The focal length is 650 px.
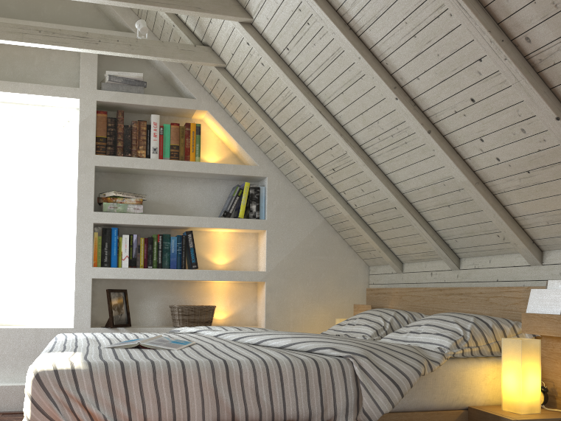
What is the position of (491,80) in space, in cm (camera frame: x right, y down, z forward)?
(67, -41, 211)

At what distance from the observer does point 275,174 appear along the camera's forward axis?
409 cm

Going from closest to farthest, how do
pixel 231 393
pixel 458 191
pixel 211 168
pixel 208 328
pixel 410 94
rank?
pixel 231 393 → pixel 410 94 → pixel 458 191 → pixel 208 328 → pixel 211 168

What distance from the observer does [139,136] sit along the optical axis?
3.92 m

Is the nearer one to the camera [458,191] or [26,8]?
[458,191]

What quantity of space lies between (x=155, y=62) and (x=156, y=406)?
104 inches

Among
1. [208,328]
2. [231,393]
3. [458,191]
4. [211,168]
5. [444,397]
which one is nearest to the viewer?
[231,393]

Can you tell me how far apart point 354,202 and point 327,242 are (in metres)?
0.59

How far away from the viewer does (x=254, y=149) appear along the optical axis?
4074mm

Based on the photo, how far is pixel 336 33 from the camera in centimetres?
248

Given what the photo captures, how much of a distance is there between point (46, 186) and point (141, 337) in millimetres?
1667

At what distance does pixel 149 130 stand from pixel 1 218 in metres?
1.05

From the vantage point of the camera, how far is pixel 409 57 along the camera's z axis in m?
2.33

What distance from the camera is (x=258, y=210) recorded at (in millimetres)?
4060

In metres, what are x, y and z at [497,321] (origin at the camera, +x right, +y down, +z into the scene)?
(0.83, 0.43, 2.47)

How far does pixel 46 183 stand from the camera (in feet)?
13.3

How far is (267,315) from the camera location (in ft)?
13.0

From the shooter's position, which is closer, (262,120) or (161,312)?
(262,120)

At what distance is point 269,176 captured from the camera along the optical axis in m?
4.08

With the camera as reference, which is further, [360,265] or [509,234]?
[360,265]

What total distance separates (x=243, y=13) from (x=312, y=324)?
196cm

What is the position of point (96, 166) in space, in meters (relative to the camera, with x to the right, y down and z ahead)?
(-1.07, -0.25, 3.80)

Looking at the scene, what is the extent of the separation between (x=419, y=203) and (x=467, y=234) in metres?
0.27
